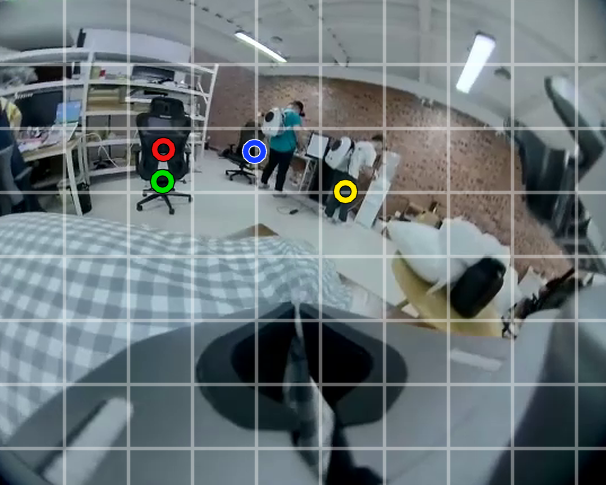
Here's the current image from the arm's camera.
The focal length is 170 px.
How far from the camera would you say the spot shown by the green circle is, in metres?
1.17

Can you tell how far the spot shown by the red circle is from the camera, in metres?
1.00

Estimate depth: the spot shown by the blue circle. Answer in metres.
2.44

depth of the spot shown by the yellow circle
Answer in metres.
2.00

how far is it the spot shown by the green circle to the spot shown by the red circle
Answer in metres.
0.30

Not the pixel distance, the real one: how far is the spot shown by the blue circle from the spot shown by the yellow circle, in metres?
1.63

